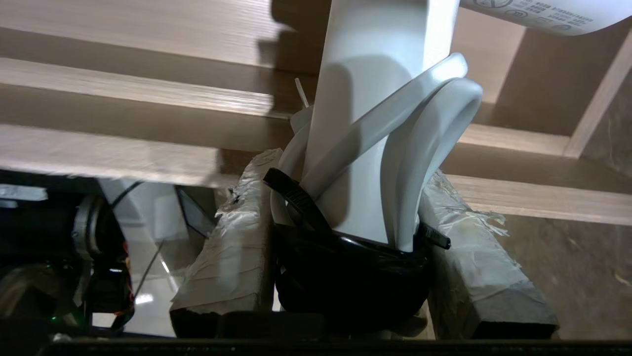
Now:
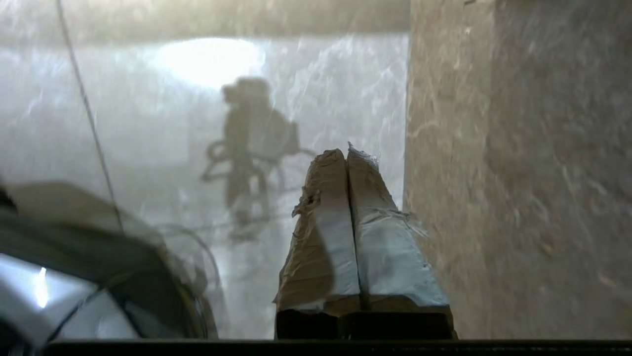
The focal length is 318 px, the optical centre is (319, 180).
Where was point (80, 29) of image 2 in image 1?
out of view
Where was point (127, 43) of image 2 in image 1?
out of view
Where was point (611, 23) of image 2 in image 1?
out of view
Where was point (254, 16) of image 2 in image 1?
out of view
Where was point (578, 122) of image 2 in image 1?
out of view
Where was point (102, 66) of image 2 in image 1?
out of view
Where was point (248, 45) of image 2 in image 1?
out of view
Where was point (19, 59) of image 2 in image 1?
out of view
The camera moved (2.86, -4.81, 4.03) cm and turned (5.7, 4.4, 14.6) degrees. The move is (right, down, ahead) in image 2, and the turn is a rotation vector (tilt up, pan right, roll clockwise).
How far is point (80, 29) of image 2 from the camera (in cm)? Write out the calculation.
Same point in image 1: out of view, so can't triangulate
Depth by eye ≈ 46.5 cm
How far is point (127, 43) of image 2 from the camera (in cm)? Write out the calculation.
Same point in image 1: out of view, so can't triangulate
Depth by eye ≈ 48.1 cm
